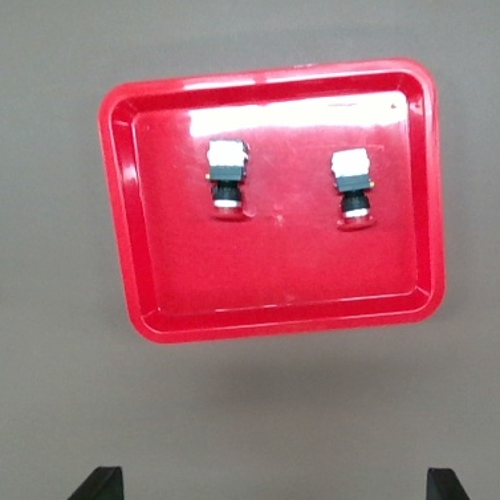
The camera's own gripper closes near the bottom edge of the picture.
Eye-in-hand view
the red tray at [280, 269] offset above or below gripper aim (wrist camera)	up by 4.5 cm
